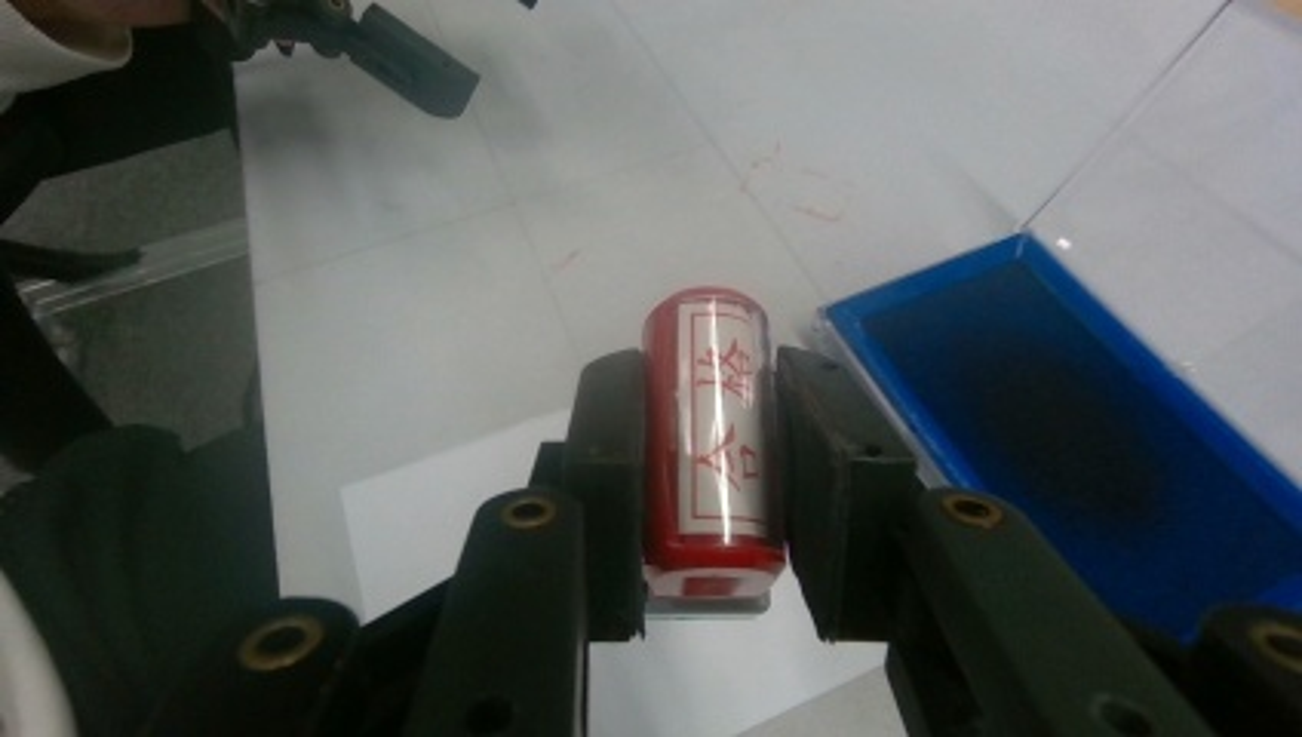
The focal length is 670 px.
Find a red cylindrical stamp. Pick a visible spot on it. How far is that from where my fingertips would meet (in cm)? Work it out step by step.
Where the fingertips would meet: at (702, 406), depth ≈ 11.2 cm
Red cylindrical stamp: at (710, 548), depth ≈ 8.2 cm
Ahead = object depth - fingertip depth = 8.2 - 11.2 = -3.0 cm
Right of the fingertips ≈ -0.1 cm
Down from the fingertips ≈ 1.6 cm
Straight-line distance = √(ahead² + right² + down²) = √((-3.0)² + (-0.1)² + 1.6²) = 3.4 cm
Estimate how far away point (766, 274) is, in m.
0.252
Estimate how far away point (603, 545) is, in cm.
7.6
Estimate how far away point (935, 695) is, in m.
0.066
